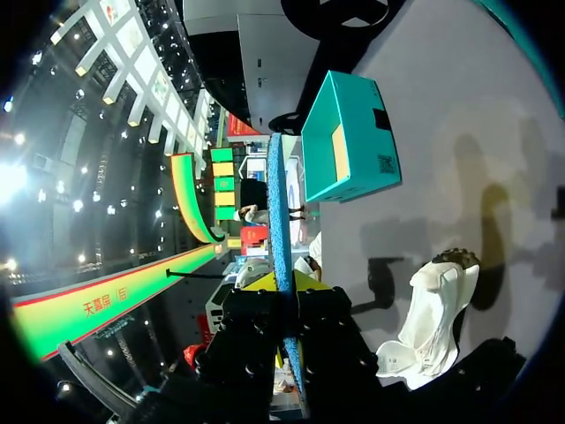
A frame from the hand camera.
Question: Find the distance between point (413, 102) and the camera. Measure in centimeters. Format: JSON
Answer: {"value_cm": 28.6}

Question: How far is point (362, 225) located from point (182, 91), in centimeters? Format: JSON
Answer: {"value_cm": 859.9}

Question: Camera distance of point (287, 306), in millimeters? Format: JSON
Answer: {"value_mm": 92}

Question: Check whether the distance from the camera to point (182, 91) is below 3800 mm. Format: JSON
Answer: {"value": false}

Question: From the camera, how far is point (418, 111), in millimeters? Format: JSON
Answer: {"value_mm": 278}

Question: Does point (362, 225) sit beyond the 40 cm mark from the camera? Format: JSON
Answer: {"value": true}

